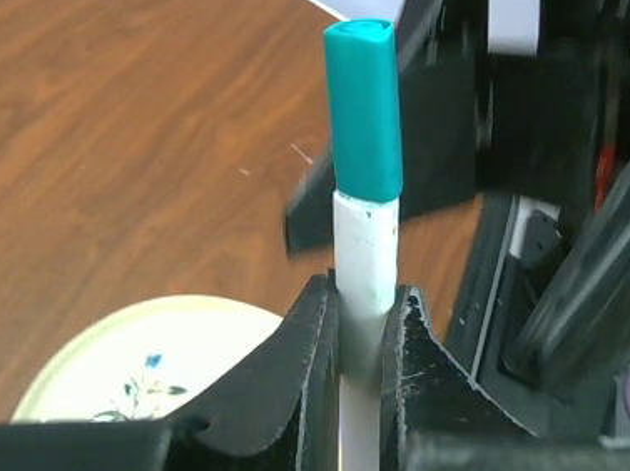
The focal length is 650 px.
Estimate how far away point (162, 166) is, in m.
0.504
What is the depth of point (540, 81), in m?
0.194
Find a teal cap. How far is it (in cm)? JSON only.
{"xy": [361, 47], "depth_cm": 10.6}
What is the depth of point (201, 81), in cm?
58.4
